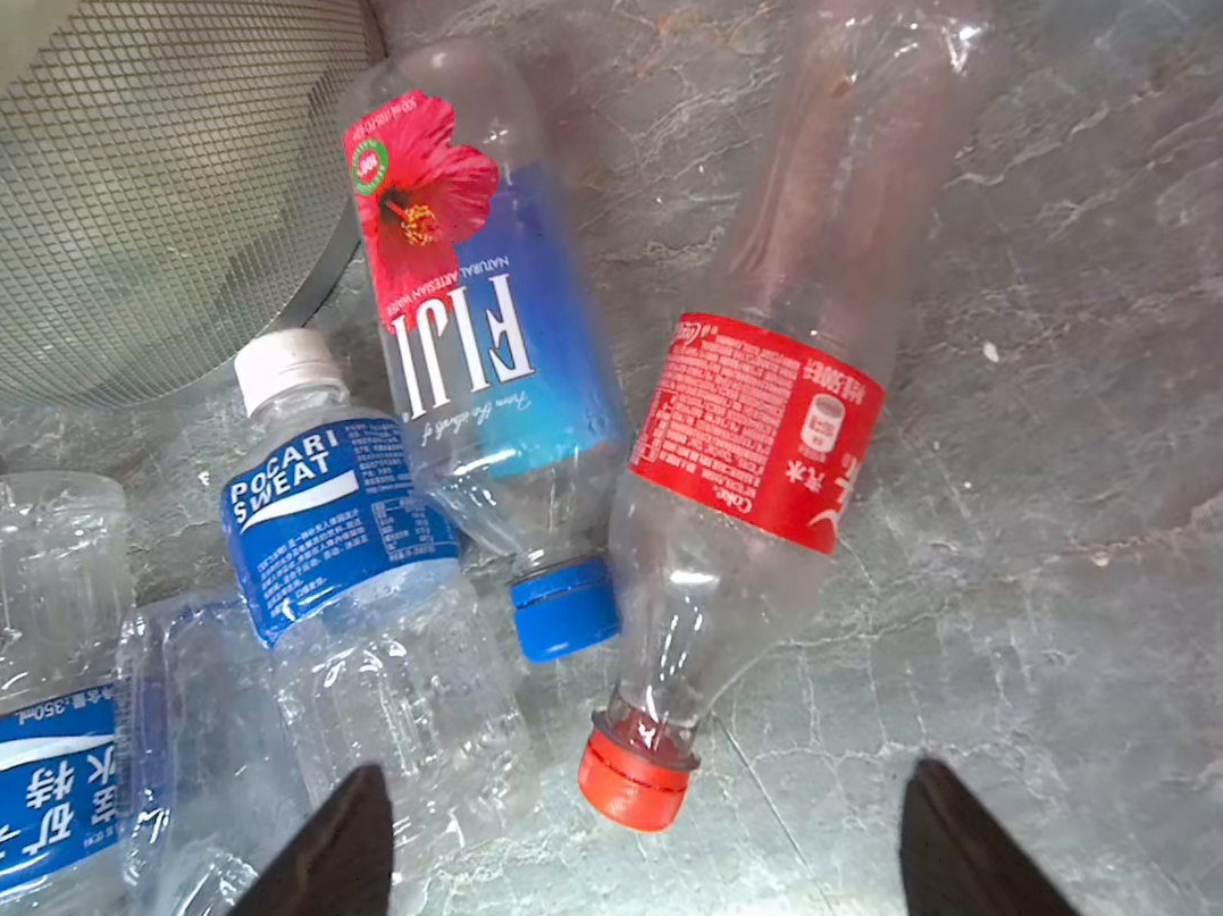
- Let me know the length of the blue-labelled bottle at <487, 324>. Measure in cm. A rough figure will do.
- 18 centimetres
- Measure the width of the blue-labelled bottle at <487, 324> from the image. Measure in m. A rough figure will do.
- 0.06 metres
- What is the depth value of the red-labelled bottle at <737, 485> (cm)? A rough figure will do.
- 19 centimetres
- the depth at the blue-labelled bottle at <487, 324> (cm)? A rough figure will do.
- 21 centimetres
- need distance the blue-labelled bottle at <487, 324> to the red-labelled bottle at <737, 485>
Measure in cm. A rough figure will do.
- 8 centimetres
